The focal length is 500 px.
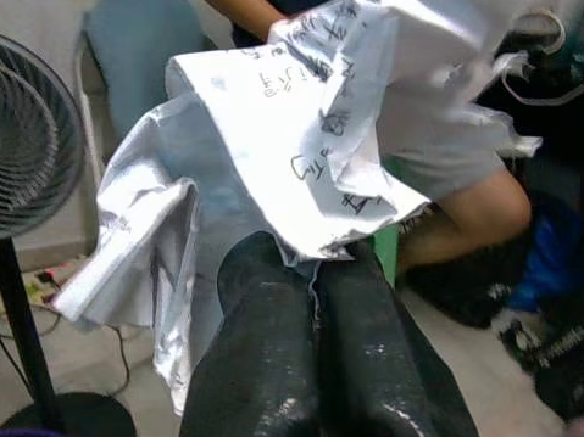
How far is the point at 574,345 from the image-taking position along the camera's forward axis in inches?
40.49

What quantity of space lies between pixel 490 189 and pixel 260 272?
94.6 centimetres

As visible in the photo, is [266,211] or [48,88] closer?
[266,211]

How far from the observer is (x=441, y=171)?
0.956 meters

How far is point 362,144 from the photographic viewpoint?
0.300ft

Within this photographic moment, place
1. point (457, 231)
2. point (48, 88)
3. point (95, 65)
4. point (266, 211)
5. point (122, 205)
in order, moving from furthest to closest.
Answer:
1. point (95, 65)
2. point (457, 231)
3. point (48, 88)
4. point (122, 205)
5. point (266, 211)

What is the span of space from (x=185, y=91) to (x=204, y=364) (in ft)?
0.221

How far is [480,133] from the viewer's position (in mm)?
108

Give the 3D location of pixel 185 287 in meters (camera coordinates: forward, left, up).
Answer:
(0.114, 0.025, -0.016)

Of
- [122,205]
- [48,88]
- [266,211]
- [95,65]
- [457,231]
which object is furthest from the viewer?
[95,65]

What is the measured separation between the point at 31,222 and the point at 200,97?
59.5 centimetres

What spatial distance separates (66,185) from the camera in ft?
2.033

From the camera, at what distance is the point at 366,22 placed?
0.089 m

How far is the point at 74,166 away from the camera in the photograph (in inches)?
24.44

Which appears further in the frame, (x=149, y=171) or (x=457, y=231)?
(x=457, y=231)

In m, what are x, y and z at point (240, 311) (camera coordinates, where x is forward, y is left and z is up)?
(0.069, 0.007, -0.013)

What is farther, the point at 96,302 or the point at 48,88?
the point at 48,88

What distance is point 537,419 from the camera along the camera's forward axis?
1.066 m

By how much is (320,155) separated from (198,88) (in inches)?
1.21

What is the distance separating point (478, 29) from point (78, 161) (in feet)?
2.018

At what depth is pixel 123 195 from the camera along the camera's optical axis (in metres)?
0.108

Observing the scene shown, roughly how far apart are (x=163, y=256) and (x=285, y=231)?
42 mm

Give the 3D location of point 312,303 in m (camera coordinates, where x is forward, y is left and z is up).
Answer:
(0.076, -0.003, -0.013)
